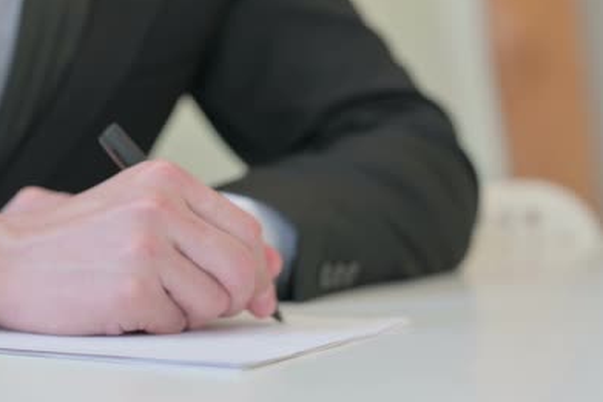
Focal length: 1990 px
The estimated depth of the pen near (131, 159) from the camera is 1006 millimeters.
